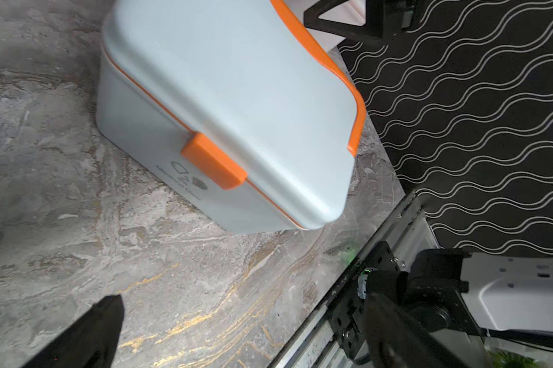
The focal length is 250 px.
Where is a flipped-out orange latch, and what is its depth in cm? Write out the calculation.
Pixel: (202, 152)
Edge pixels: (189, 141), (240, 185)
Size in the image = √((240 − 189)² + (185 − 141)²) = 67 px
Physical size ≈ 4.6 cm
Distance from the camera = focal length × physical size / size in the image = 250 × 4.6 / 67 = 17.2 cm
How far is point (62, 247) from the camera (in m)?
0.223
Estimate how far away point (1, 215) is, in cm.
20.7
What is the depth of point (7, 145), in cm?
22.0
